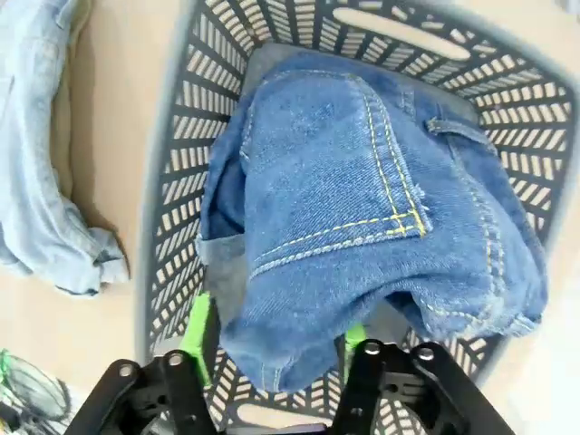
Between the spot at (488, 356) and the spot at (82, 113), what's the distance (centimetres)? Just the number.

38.9

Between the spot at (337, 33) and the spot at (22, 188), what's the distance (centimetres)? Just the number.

26.7

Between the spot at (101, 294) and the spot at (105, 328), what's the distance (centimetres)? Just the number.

4.6

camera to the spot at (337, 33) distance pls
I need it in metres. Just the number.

0.188

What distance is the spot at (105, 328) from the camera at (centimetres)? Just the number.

32.5

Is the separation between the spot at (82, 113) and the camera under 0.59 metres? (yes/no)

yes

